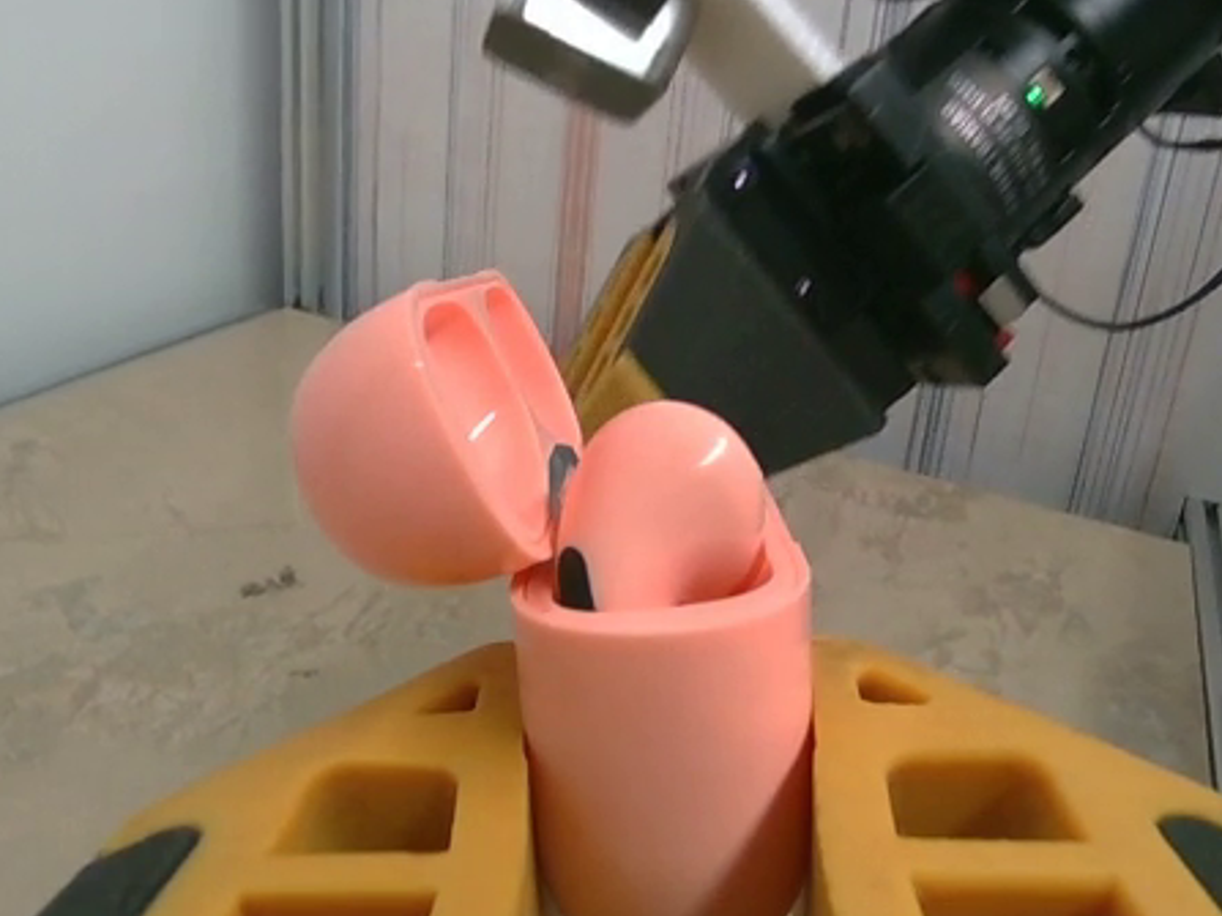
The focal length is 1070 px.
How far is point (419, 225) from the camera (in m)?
0.91
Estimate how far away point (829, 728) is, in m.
0.08
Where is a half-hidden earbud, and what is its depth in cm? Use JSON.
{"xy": [665, 490], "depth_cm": 7.4}
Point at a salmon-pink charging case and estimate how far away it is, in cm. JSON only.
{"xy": [665, 709], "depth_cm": 6.6}
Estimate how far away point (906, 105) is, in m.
0.20
